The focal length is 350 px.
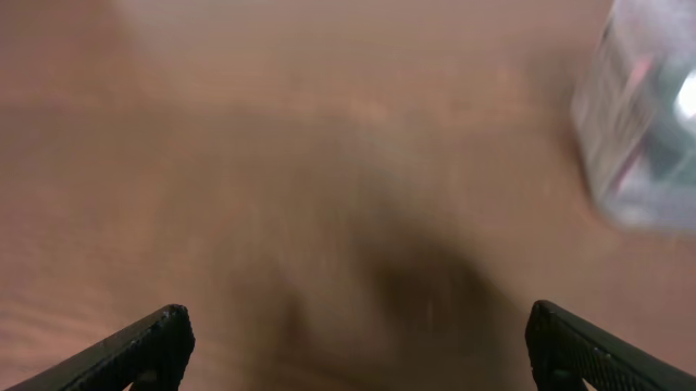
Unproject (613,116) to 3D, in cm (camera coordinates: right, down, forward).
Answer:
(13.0, -3.9, 17.3)

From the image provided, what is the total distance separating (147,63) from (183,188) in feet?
0.54

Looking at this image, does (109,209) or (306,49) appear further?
(306,49)

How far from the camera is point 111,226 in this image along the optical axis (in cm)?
21.5

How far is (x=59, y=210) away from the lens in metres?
0.23

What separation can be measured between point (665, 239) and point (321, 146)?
0.664 ft

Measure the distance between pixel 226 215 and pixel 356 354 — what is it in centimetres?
11.1

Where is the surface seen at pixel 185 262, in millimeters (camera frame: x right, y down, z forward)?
(-93, 37, 197)

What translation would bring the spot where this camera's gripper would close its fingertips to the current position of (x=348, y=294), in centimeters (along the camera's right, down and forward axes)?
(0.0, 1.6, 8.4)

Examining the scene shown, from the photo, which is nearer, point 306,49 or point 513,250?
point 513,250

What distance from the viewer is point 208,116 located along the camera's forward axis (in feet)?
0.88

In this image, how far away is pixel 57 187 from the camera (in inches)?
9.34

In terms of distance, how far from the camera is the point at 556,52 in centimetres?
28.3

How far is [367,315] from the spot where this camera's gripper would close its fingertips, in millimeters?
82

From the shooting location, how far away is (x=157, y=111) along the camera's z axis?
27.7cm

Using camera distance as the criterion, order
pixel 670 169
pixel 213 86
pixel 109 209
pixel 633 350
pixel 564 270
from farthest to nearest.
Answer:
pixel 213 86, pixel 109 209, pixel 564 270, pixel 670 169, pixel 633 350

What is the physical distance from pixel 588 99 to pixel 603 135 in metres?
0.03

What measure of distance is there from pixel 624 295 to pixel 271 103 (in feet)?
0.82

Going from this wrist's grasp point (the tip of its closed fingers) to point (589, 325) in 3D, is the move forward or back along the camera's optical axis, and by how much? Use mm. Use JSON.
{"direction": "back", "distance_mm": 19}

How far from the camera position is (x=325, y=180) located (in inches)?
8.80

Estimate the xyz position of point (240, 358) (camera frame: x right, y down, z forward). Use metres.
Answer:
(-0.052, 0.077, 0.165)

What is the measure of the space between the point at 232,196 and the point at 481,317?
15.8 cm

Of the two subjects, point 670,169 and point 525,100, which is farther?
point 525,100

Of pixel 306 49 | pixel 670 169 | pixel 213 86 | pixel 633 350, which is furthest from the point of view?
pixel 306 49

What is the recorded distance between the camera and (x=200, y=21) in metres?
0.36

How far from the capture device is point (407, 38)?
310 mm

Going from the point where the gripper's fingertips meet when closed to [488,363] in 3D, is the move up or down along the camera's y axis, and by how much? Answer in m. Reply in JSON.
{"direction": "down", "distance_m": 0.041}
